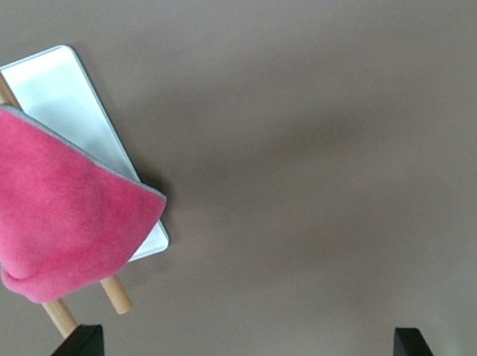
The left-right offset of the crimson-pink cloth at [52, 210] with respect to the end effector is 179 mm left.
Aligning the claw with the white tray at [65, 90] in the gripper's own frame takes 204 mm left and 95 mm up.
The forward distance from the fingertips along the gripper's pointing direction to the crimson-pink cloth at [52, 210] is 237 mm.
The remaining forward travel before the fingers are even with the white tray at [65, 90] is 325 mm.
